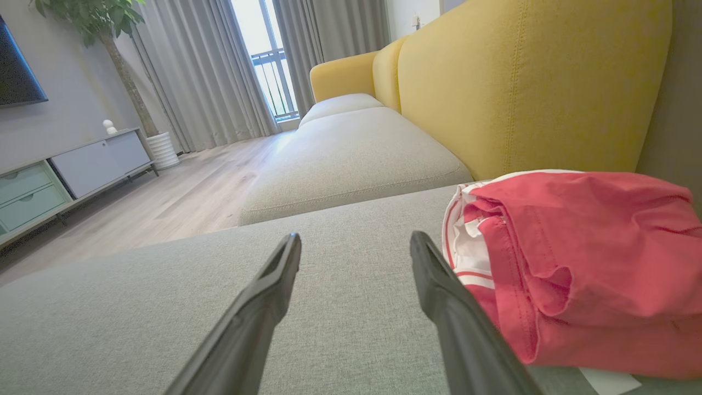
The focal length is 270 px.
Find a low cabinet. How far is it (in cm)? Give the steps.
Location: (66, 169)
Endpoints: (52, 156), (77, 203)
Apparent size = √((77 - 52)² + (203 - 156)²) = 53 px
True size ≈ 34.9 cm
Depth = focal length × true size / apparent size = 270 × 34.9 / 53 = 177.8 cm
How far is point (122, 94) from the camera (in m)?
2.767
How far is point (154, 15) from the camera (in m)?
2.939
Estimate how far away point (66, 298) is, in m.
0.337
